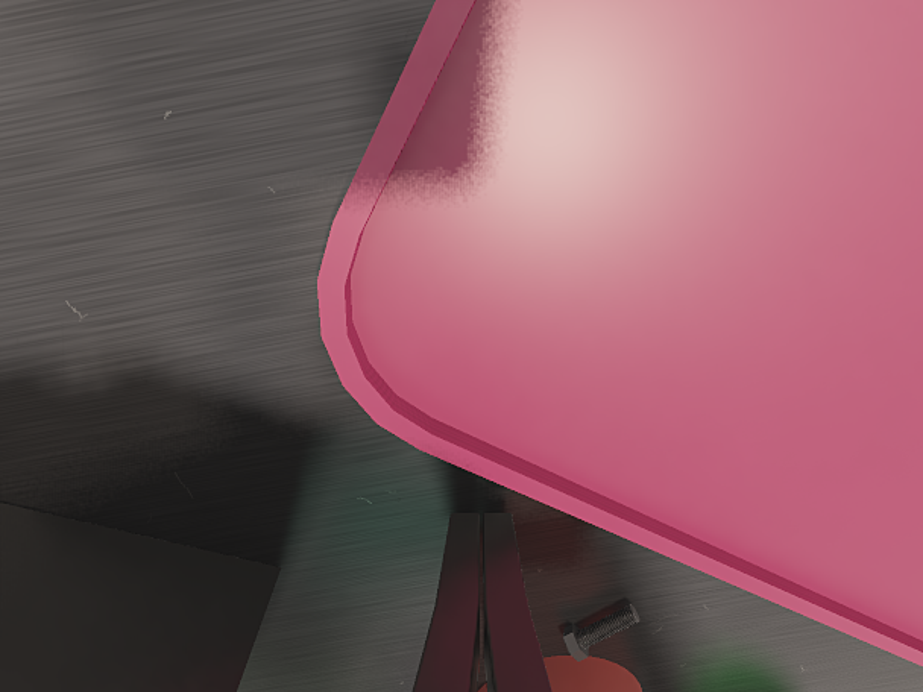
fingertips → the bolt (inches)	2
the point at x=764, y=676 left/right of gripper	right
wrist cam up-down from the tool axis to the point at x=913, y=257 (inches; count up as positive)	+3
